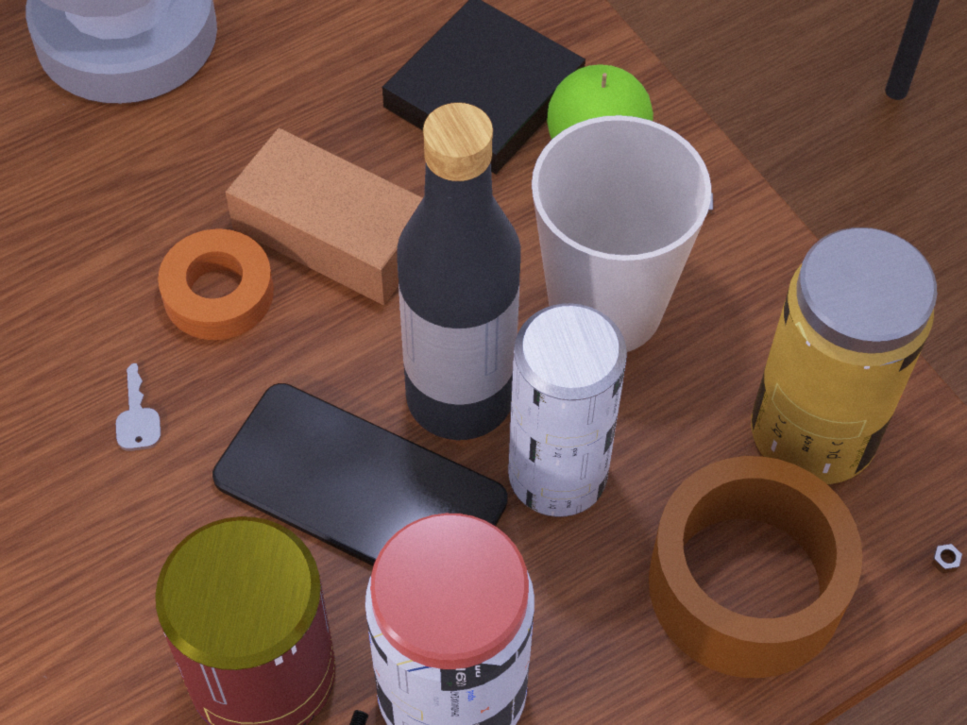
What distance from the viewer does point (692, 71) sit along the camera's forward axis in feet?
6.950

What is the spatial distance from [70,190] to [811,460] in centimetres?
46.0

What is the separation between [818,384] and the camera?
32.36 inches

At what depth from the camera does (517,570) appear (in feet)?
2.419

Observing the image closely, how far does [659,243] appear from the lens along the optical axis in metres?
0.943

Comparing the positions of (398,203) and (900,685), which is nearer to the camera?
(398,203)

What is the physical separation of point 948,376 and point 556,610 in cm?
113.8

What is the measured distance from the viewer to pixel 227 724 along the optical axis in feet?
2.665

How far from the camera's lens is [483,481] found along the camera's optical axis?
0.900 m

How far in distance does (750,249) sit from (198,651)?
41.8cm

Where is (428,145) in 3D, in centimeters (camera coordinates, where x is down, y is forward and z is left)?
(-9.4, 73.5, 2.4)

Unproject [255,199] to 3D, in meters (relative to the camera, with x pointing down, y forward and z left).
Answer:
(-0.092, 0.956, 0.129)

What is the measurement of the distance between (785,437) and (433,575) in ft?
0.767

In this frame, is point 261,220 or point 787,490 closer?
point 787,490

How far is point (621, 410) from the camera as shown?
36.69 inches

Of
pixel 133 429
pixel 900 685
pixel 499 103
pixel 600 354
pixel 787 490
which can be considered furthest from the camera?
pixel 900 685

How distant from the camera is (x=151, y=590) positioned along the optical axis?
2.872 feet
